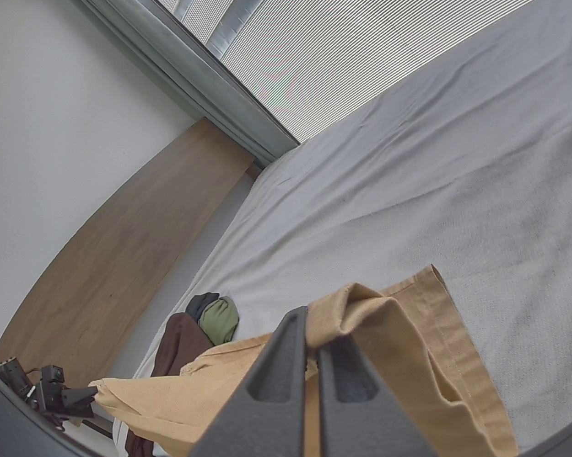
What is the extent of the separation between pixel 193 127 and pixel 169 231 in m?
0.588

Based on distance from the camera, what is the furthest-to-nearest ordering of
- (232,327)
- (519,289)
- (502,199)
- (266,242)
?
(266,242), (232,327), (502,199), (519,289)

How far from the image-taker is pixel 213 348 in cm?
42.9

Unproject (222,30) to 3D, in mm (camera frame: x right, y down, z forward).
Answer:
(-353, -983, 931)

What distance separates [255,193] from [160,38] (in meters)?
0.947

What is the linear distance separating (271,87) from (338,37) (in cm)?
44.1

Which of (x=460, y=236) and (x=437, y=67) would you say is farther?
(x=437, y=67)

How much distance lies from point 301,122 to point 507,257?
1.178 metres

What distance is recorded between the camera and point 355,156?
22.85 inches

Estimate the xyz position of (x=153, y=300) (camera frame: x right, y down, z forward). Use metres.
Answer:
(-0.541, 0.306, 0.910)

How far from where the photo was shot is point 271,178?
111.4 cm

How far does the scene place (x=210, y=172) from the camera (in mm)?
1185

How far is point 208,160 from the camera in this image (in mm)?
1194

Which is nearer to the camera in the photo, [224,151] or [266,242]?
[266,242]

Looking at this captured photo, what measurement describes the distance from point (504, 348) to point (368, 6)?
1.102m

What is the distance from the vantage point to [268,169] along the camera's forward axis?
1286 millimetres

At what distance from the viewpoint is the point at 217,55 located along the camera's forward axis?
1056 mm

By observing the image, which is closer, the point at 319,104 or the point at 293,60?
the point at 293,60

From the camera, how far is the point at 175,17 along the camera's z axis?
37.21 inches

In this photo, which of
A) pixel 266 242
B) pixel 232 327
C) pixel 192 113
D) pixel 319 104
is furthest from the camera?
pixel 192 113

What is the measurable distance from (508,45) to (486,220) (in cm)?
52.6

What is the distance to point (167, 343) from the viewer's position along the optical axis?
545mm

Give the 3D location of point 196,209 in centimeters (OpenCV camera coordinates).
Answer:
(-42.4, -7.9, 109.7)
